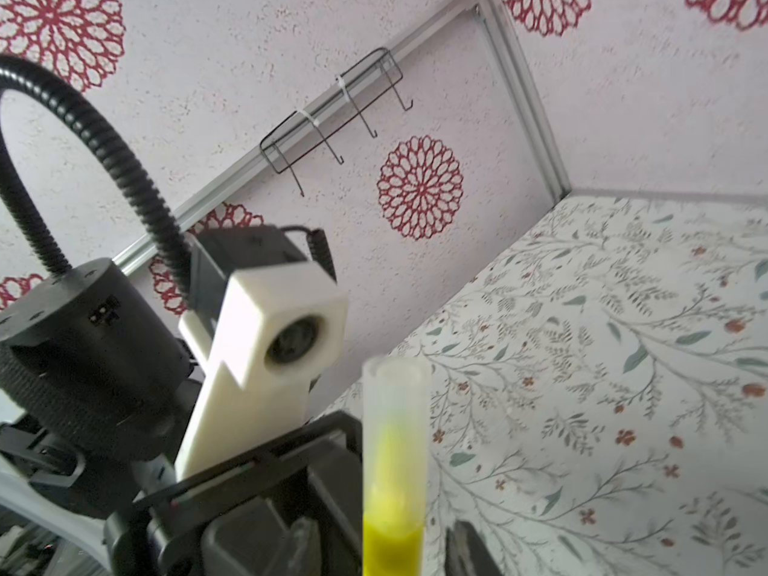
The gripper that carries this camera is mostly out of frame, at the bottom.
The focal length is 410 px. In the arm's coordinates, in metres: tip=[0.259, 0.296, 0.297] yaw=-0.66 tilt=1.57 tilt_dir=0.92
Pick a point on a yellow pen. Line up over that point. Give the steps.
Yellow pen: pixel (396, 379)
Spot straight below the gripper: (385, 546)
Offset right in the image ≈ 0.020 m
Offset up in the image ≈ 0.015 m
Image right, in the arm's axes = (cos(yaw), sin(yaw)) = (cos(-0.66), sin(-0.66)) = (0.790, -0.613)
Image up, in the arm's axes = (-sin(yaw), cos(yaw)) = (0.613, 0.790)
Move = offset right * image right + offset up * image up = 0.020 * (0.790, -0.613) + 0.015 * (0.613, 0.790) = (0.025, 0.000) m
New position = tip + move = (0.259, 0.296) + (0.025, 0.000) = (0.284, 0.296) m
Length of the move = sqrt(0.025^2 + 0.000^2) = 0.025 m
Already lined up (within 0.02 m)? 0.025 >= 0.02, so no
